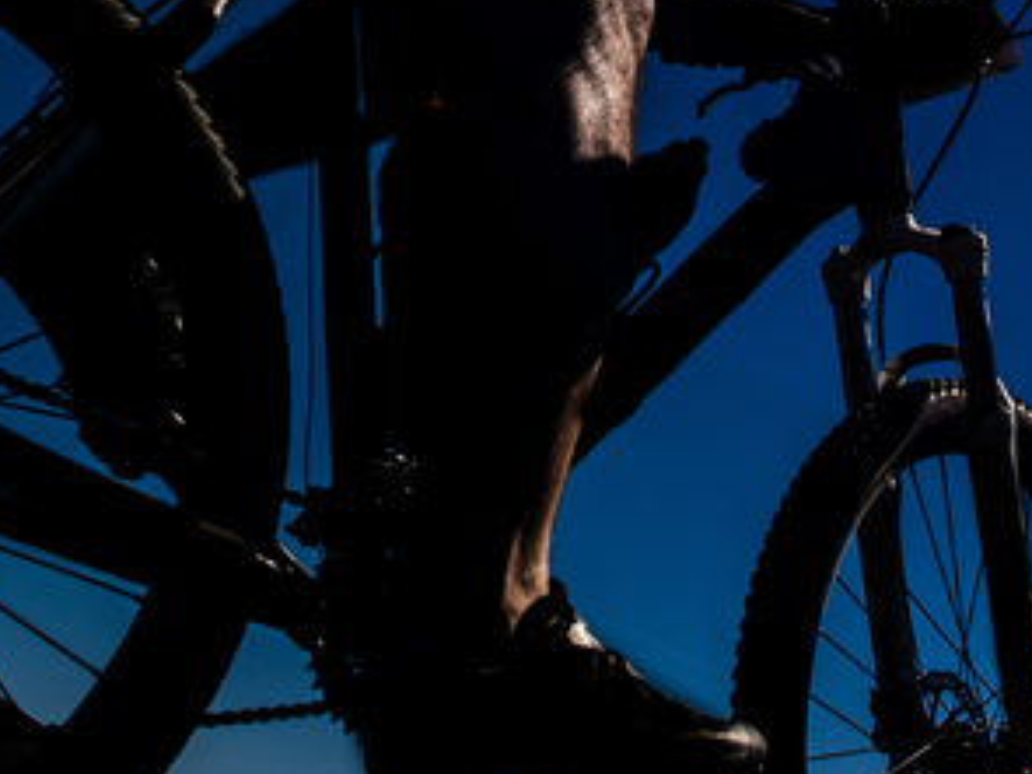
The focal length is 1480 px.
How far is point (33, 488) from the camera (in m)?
0.929
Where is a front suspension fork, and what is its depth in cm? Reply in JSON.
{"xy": [984, 492], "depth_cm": 139.0}
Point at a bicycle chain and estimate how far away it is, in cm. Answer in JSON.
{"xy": [162, 460], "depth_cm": 96.3}
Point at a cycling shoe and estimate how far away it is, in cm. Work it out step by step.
Pixel: (547, 730)
Edges: (362, 695), (753, 768)
Size in the image = sqrt((753 - 362)^2 + (768 - 695)^2) = 398 px
Real size ≈ 25.0 cm
Depth = focal length * real size / size in the image = 1480 * 25.0 / 398 = 93.0 cm
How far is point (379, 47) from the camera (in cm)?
105.7
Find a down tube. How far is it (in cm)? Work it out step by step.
Pixel: (701, 299)
Edges: (578, 457), (813, 183)
Size in the image = sqrt((813 - 578)^2 + (457 - 183)^2) = 361 px
Real size ≈ 28.8 cm
Depth = focal length * real size / size in the image = 1480 * 28.8 / 361 = 118.1 cm
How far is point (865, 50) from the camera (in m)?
1.340
